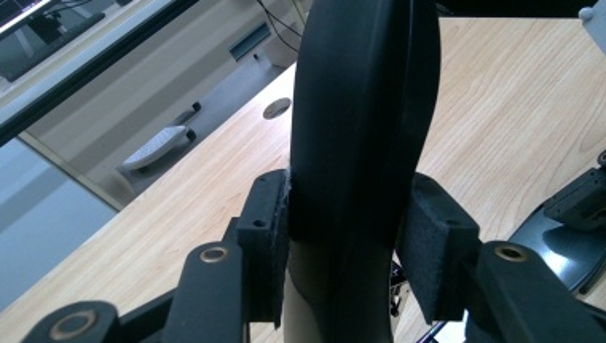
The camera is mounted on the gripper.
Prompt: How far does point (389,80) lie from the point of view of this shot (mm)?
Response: 74 millimetres.

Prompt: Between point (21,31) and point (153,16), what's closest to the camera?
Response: Point (153,16).

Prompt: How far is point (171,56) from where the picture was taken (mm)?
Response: 1432 millimetres.

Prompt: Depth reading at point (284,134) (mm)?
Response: 479 millimetres.

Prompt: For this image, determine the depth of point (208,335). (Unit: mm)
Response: 50 millimetres.

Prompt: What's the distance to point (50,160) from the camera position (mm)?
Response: 1254 millimetres.

